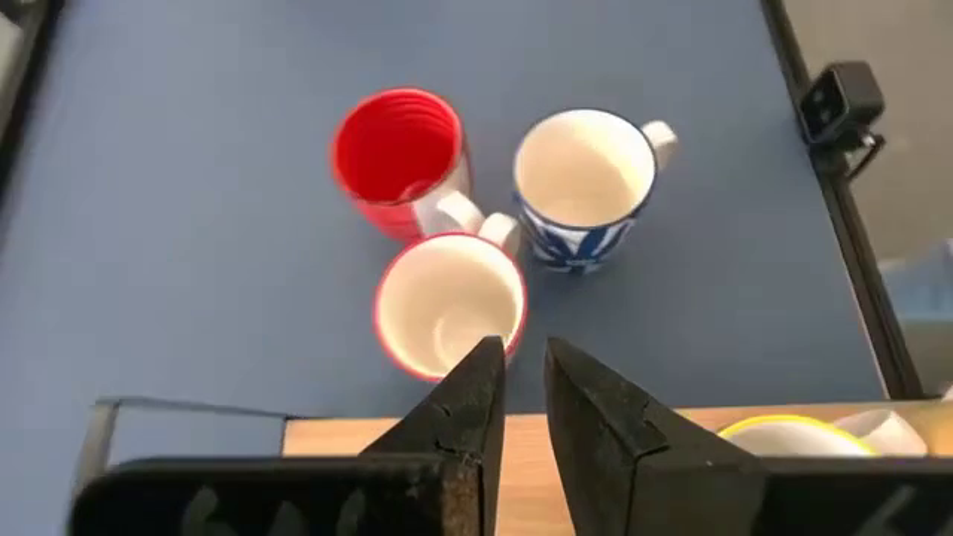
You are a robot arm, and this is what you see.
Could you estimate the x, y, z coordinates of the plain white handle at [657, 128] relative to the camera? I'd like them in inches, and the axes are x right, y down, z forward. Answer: (4.5, -3.6, 12.1)
